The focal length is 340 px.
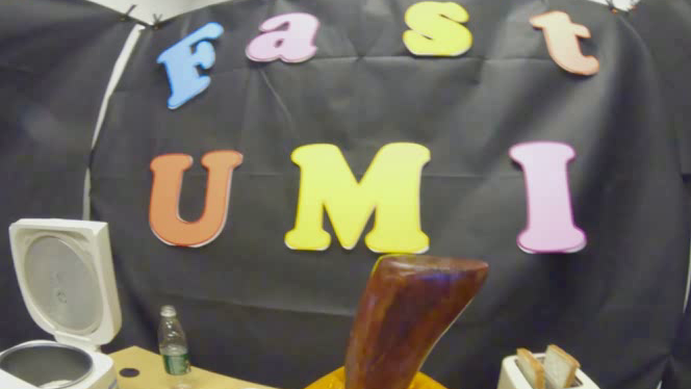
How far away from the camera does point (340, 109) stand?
2.916ft

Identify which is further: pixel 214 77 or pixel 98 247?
pixel 214 77

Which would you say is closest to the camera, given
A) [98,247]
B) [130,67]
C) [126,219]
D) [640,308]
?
[98,247]

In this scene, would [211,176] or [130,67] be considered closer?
[211,176]

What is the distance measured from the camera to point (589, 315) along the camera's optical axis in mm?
601

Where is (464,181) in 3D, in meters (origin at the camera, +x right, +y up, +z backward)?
(0.286, 0.041, -0.767)

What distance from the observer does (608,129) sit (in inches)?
26.73

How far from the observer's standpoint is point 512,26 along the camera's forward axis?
83.3 centimetres

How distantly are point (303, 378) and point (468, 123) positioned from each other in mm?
867

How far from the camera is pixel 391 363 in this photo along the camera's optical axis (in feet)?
0.26

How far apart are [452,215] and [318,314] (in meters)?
0.42

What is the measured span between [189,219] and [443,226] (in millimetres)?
696

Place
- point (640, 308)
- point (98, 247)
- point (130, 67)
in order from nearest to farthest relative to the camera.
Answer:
point (98, 247) → point (640, 308) → point (130, 67)

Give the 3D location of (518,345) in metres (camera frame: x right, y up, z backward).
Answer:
(0.413, -0.400, -0.634)

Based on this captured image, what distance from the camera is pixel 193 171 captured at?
921 millimetres

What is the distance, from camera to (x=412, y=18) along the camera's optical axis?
2.990 ft

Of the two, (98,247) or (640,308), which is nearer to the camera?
(98,247)

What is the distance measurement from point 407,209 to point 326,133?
0.32 metres

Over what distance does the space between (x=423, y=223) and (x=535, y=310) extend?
369 mm

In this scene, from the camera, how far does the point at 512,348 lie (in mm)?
636

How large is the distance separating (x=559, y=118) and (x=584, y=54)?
1.058 ft

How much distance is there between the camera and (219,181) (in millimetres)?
896

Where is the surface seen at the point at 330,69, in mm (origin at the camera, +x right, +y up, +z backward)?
(-49, 422, -919)
